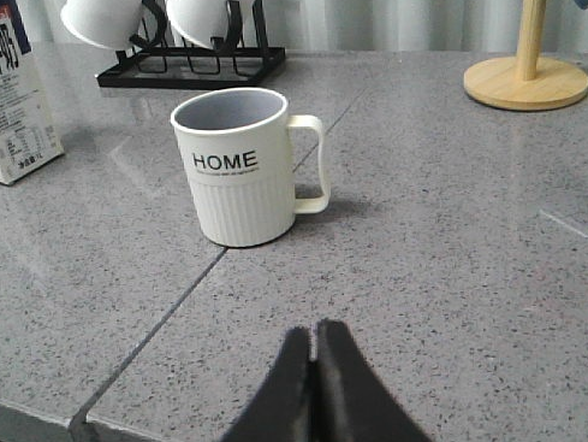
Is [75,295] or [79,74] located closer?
[75,295]

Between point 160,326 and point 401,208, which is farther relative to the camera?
point 401,208

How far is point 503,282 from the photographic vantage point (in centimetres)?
37.6

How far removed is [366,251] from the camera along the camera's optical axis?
421 millimetres

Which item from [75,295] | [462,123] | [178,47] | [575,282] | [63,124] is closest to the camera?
[575,282]

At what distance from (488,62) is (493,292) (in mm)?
391

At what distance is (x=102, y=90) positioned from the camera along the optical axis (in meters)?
0.771

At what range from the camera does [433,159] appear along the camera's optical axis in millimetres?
523

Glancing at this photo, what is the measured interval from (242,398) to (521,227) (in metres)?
0.235

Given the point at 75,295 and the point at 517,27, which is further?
the point at 517,27

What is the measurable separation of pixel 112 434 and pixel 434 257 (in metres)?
0.228

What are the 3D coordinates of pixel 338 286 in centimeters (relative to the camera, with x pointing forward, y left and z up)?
(39.1, -2.9, -4.3)

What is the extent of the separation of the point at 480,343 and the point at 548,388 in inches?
1.70

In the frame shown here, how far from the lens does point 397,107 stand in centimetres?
62.8

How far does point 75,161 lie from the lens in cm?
59.8

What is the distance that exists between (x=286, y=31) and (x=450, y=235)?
1.752 feet

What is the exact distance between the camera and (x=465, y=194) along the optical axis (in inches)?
18.48

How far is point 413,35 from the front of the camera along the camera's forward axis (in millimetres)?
788

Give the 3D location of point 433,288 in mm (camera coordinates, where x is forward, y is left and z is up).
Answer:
(379, -90, -43)

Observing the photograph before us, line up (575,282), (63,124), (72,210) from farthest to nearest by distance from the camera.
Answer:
(63,124), (72,210), (575,282)

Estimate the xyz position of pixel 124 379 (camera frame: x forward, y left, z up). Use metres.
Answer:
(0.343, 0.096, -0.090)

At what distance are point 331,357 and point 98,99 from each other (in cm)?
71.7

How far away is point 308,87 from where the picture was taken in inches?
27.86
